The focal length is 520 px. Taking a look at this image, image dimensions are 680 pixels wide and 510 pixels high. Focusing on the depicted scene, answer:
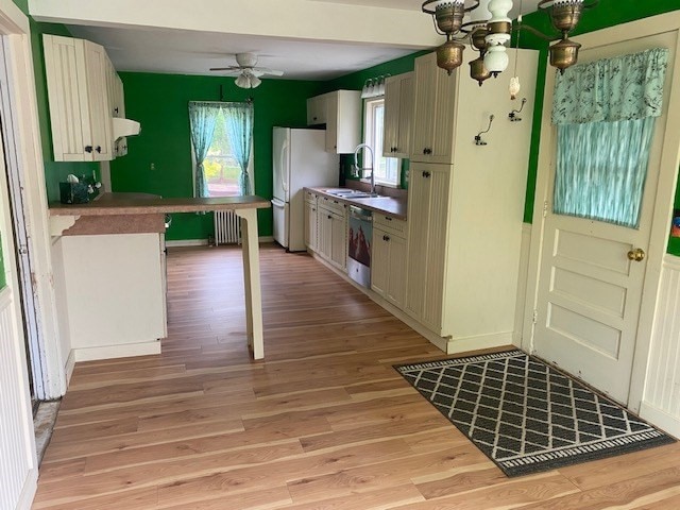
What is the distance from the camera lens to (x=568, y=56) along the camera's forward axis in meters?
1.65

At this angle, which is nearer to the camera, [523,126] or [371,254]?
[523,126]

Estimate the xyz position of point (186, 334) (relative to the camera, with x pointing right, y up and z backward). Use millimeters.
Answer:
(-1221, -630, -4109)

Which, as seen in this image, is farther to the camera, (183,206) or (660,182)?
(183,206)

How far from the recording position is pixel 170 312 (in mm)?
4594

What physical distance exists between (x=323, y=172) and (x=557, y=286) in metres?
4.09

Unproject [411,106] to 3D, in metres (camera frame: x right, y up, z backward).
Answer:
(0.59, 1.21, -4.21)

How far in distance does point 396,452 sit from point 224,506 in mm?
876

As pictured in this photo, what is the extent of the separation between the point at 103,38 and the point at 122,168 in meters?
2.63

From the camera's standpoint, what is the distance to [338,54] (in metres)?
5.34

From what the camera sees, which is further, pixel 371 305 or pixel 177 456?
pixel 371 305

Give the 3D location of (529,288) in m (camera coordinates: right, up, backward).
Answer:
(1.37, -0.24, -3.74)

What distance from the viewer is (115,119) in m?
3.97

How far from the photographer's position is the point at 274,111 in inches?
297

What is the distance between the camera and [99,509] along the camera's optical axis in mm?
2146

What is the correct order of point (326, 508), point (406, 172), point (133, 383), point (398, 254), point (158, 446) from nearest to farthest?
1. point (326, 508)
2. point (158, 446)
3. point (133, 383)
4. point (398, 254)
5. point (406, 172)

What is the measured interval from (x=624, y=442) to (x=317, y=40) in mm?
3038

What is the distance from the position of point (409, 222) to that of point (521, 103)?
1.19m

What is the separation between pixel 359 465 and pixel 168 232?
18.8ft

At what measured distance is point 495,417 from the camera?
9.56 ft

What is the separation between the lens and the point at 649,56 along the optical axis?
2662 millimetres

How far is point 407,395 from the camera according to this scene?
3.16 m

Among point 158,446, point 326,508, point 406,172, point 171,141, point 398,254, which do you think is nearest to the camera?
point 326,508
